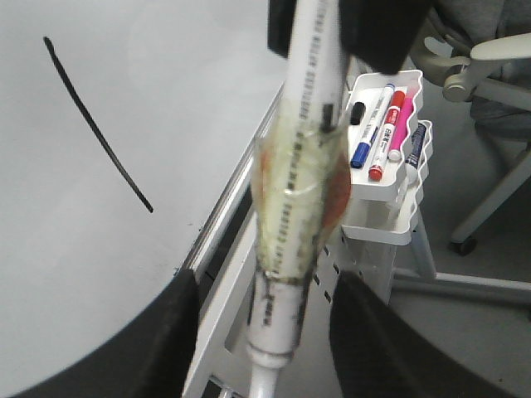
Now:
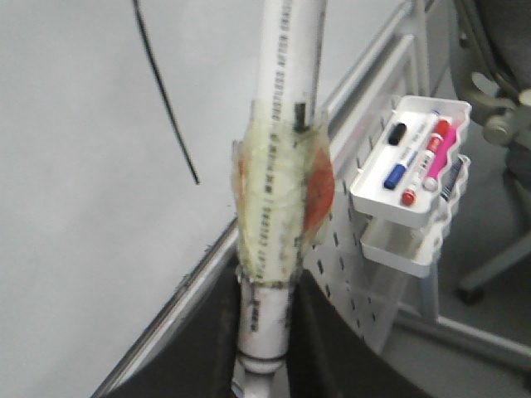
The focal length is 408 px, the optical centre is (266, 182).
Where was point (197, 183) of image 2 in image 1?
[151, 210]
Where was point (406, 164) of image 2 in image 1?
[369, 141]
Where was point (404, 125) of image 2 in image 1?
[362, 103]
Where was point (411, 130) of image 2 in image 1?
[369, 107]
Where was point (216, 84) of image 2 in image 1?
[152, 112]
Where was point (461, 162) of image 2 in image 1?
[424, 126]
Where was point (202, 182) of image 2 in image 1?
[155, 209]
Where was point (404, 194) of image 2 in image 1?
[371, 171]
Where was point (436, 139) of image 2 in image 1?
[393, 111]
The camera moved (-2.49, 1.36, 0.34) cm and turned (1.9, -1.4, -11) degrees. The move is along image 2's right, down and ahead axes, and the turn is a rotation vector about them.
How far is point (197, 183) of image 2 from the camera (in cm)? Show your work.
Same point in image 1: (151, 210)
Lens distortion: small
Without the rotation = (151, 210) rotated by (-1.9, 1.4, 11) degrees = (157, 202)
Disparity in x = 157 − 197 = -40 px
Pixels from centre = 157 − 266 = -109 px
Depth = (focal length × move right − pixels from centre × move ahead) / disparity = (408 × (-2.49) − (-109) × 0.34) / (-40) = (-1015.92 − (-37.06)) / (-40) = -978.86 / (-40) = 24.5 cm
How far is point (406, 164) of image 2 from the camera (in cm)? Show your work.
Same point in image 1: (369, 141)
Lens distortion: small
Without the rotation = (369, 141) rotated by (-1.9, 1.4, 11) degrees = (384, 176)
Disparity in x = 384 − 406 = -22 px
Pixels from centre = 384 − 266 = 118 px
Depth = (focal length × move right − pixels from centre × move ahead) / disparity = (408 × (-2.49) − 118 × 0.34) / (-22) = (-1015.92 − 40.12) / (-22) = -1056.04 / (-22) = 48.0 cm
